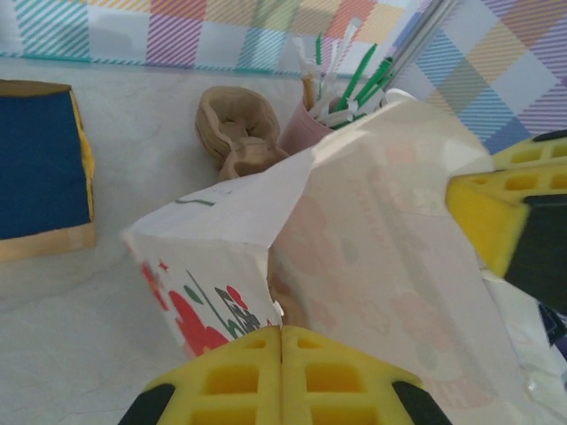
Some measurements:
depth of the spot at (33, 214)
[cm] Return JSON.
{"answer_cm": 36.0}
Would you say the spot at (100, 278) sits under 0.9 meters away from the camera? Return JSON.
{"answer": true}
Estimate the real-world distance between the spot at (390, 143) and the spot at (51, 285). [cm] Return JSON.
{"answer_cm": 38.4}
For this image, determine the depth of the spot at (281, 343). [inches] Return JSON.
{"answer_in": 3.1}
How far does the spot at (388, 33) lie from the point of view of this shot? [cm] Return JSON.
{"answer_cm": 79.5}
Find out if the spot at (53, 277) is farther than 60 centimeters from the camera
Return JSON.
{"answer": false}
